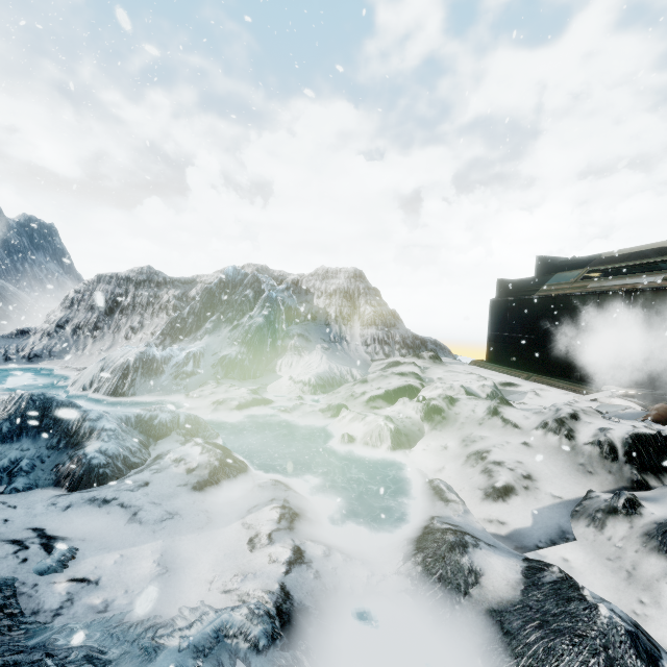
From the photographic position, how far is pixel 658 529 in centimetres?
361

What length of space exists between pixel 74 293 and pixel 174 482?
716 inches

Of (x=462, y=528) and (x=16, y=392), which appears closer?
(x=462, y=528)

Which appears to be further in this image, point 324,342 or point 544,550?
point 324,342

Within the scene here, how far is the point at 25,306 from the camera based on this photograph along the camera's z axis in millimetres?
37406

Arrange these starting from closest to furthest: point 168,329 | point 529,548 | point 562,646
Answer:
point 562,646
point 529,548
point 168,329

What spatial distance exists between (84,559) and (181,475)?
172cm

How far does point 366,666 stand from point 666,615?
2793 millimetres

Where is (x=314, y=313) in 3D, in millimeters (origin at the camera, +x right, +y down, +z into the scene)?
(-1018, -1073, 17609)

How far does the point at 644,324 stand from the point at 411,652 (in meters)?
9.27

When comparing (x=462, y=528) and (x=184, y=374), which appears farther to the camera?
(x=184, y=374)

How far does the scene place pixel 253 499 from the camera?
194 inches

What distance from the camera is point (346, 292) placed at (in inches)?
710

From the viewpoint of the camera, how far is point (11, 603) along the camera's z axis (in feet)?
9.40

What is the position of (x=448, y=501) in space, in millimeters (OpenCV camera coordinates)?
(1724, 2519, 4992)

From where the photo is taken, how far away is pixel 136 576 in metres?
3.39

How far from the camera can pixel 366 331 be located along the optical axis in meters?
16.6

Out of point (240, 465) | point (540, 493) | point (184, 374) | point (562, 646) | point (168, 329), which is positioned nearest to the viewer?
point (562, 646)

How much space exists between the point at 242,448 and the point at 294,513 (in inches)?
132

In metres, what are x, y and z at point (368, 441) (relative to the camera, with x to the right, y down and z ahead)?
(0.75, 2.32, 7.17)

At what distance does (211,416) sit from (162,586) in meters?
5.76

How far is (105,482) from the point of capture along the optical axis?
199 inches

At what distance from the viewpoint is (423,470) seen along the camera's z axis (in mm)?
6160
